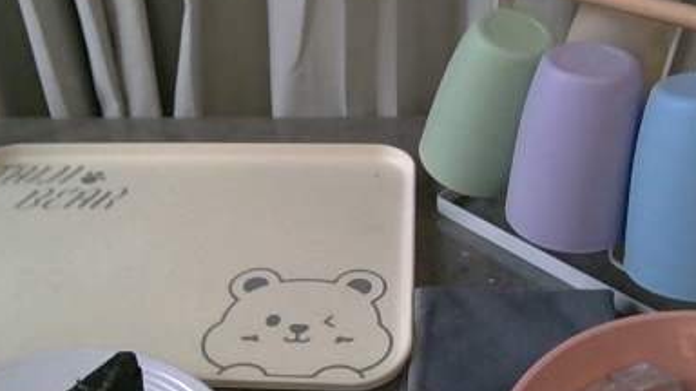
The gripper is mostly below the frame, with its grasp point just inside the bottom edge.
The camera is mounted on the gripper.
(1) What forward distance along the gripper's axis separates the fingertips from the grey cloth seen at (x=501, y=343)? I need it in mm.
Solution: roughly 248 millimeters
(2) Estimate how much forward motion is left before the fingertips come level with the cup rack seen at (x=637, y=134). I need it in mm.
Solution: roughly 281 millimeters
(3) To center the gripper on the cup rack seen at (x=637, y=134), go left or right?
Solution: right
(4) How far is the grey cloth seen at (x=501, y=343) displaced sideways from the gripper fingers? I need it in mm.
Solution: 59 millimeters to the right
